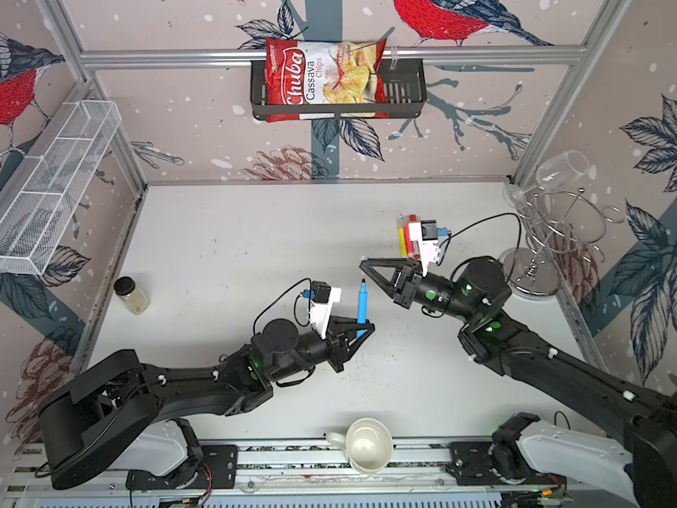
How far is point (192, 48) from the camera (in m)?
0.966
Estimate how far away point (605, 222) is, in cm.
83.4
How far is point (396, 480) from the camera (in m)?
0.733
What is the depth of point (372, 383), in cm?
84.8
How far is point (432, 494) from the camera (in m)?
0.723
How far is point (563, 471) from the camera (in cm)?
57.7
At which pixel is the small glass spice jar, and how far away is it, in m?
(136, 299), 0.918 m
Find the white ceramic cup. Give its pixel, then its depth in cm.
(367, 442), 76.8 cm
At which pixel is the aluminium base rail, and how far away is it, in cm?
(285, 483), 73.6 cm
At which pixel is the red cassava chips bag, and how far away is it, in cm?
(306, 79), 89.9 cm
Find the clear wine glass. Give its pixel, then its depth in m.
(568, 165), 0.817 m
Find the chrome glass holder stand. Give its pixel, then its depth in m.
(565, 227), 1.032 m
